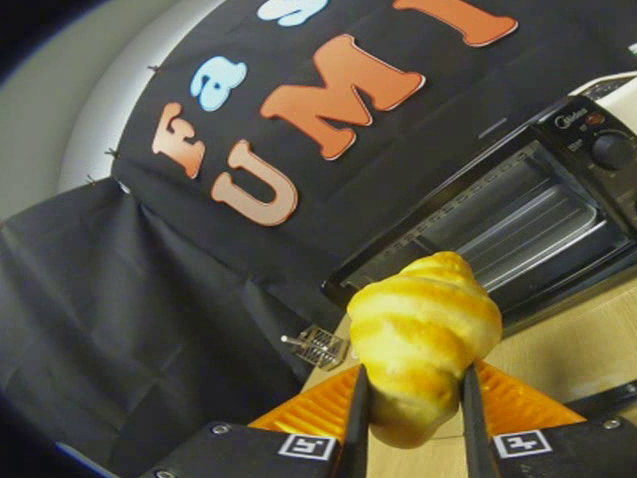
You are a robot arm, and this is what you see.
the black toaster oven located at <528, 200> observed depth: 35.6 centimeters
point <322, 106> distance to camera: 82.6 centimeters
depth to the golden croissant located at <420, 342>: 12.0 centimeters
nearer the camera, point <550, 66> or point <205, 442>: point <205, 442>
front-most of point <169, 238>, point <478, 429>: point <478, 429>
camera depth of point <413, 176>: 82.8 centimeters
